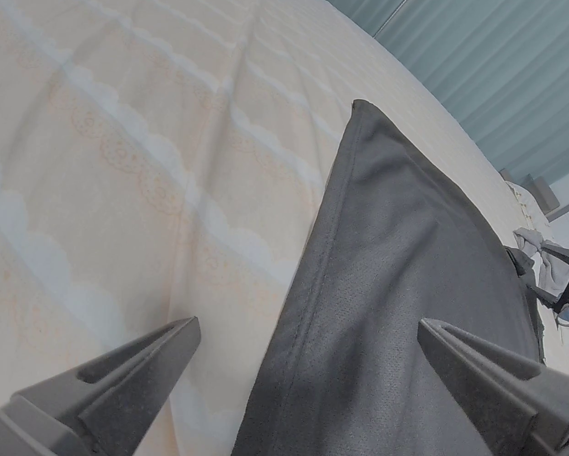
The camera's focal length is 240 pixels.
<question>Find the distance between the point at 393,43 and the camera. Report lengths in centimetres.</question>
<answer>107.6 cm</answer>
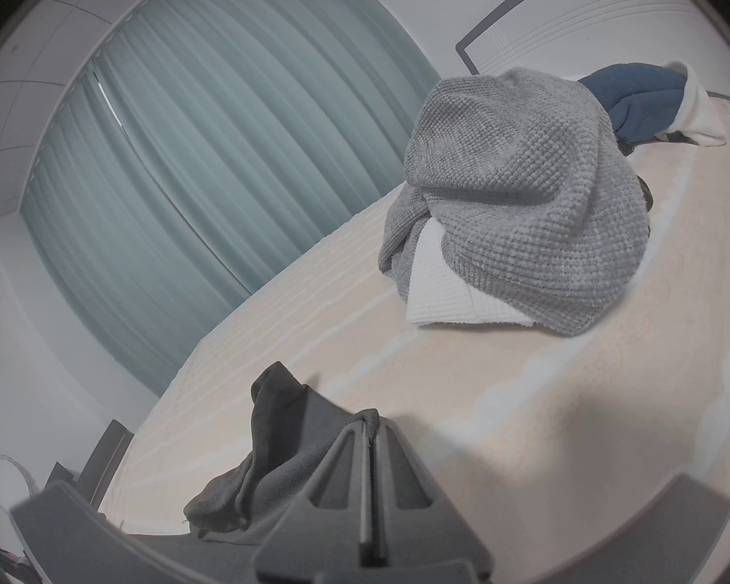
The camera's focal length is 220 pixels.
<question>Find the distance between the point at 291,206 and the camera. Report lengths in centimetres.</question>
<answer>119.5 cm</answer>
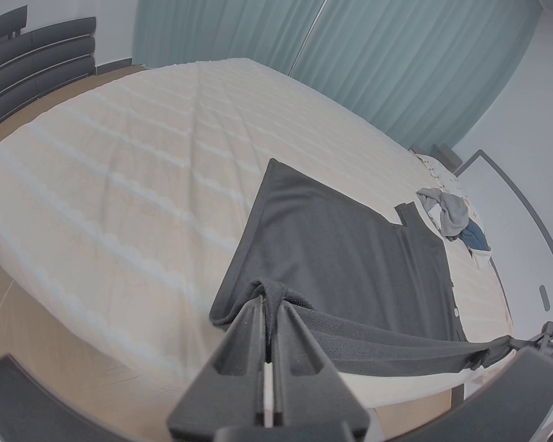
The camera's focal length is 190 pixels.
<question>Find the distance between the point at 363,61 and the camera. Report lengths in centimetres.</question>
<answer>107.2 cm</answer>
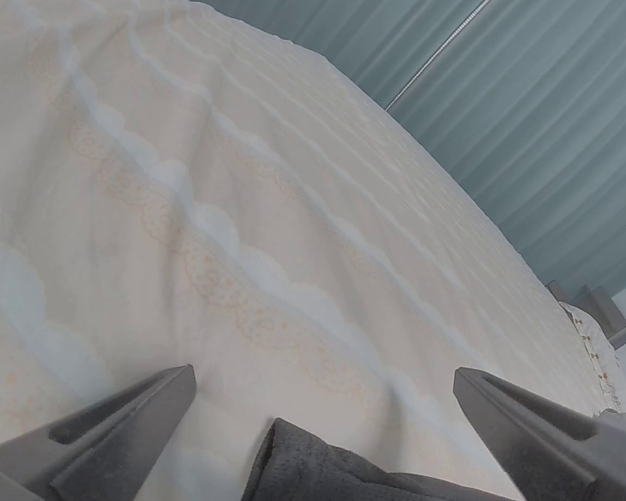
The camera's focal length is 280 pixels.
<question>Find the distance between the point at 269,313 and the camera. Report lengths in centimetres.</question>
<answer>10.8 cm</answer>
